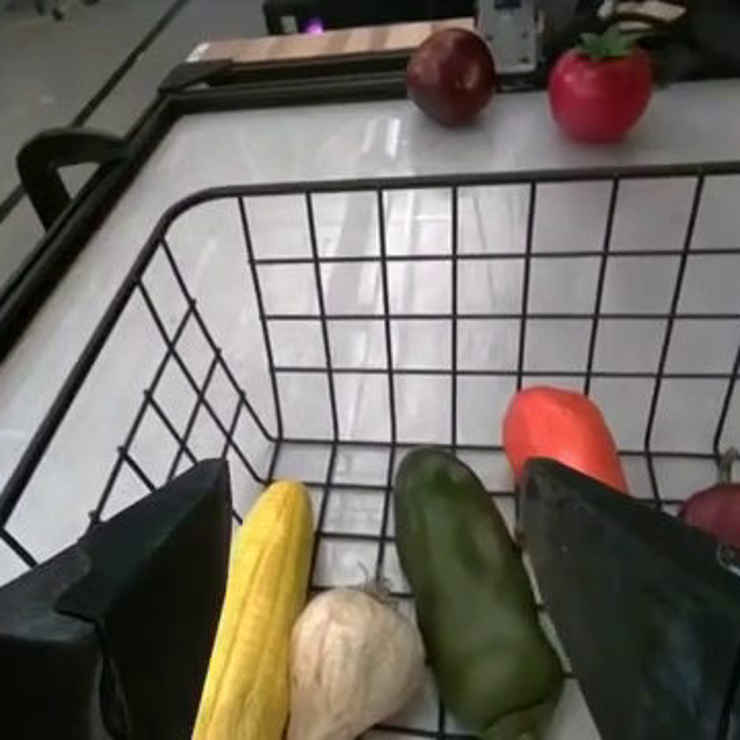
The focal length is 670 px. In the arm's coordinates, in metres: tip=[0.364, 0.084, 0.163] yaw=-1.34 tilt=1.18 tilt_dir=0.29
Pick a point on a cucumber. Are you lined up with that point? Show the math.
Cucumber: pixel (494, 658)
Where the gripper would land, going straight down: below the image
Error right in the image ≈ 0.027 m
Error up in the image ≈ 0.028 m
Image right, in the arm's axes = (cos(yaw), sin(yaw)) = (cos(-1.34), sin(-1.34)) = (0.229, -0.973)
Image up, in the arm's axes = (-sin(yaw), cos(yaw)) = (0.973, 0.229)
Move = error right × image right + error up × image up = 0.027 × (0.229, -0.973) + 0.028 × (0.973, 0.229) = (0.033, -0.020) m
New position = tip + move = (0.364, 0.084) + (0.033, -0.020) = (0.397, 0.064) m
Length of the move = √(0.033² + (-0.020)²) = 0.039 m
Lined up (within 0.02 m)? 0.039 ≥ 0.02, so no
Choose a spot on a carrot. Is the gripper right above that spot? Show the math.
Carrot: pixel (558, 430)
Where the gripper would land, going straight down: below the image
Error right in the image ≈ 0.069 m
Error up in the image ≈ 0.113 m
Image right, in the arm's axes = (cos(yaw), sin(yaw)) = (cos(-1.34), sin(-1.34)) = (0.229, -0.973)
Image up, in the arm's axes = (-sin(yaw), cos(yaw)) = (0.973, 0.229)
Move = error right × image right + error up × image up = 0.069 × (0.229, -0.973) + 0.113 × (0.973, 0.229) = (0.126, -0.041) m
New position = tip + move = (0.364, 0.084) + (0.126, -0.041) = (0.490, 0.043) m
Length of the move = √(0.126² + (-0.041)²) = 0.133 m
Lined up (within 0.02 m)? 0.133 ≥ 0.02, so no
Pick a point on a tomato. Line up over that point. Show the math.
Tomato: pixel (599, 89)
Where the gripper would land, going straight down: below the image
Error right in the image ≈ 0.167 m
Error up in the image ≈ 0.391 m
Image right, in the arm's axes = (cos(yaw), sin(yaw)) = (cos(-1.34), sin(-1.34)) = (0.229, -0.973)
Image up, in the arm's axes = (-sin(yaw), cos(yaw)) = (0.973, 0.229)
Move = error right × image right + error up × image up = 0.167 × (0.229, -0.973) + 0.391 × (0.973, 0.229) = (0.419, -0.073) m
New position = tip + move = (0.364, 0.084) + (0.419, -0.073) = (0.783, 0.011) m
Length of the move = √(0.419² + (-0.073)²) = 0.425 m
Lined up to begin with (within 0.02 m)? 0.425 ≥ 0.02, so no
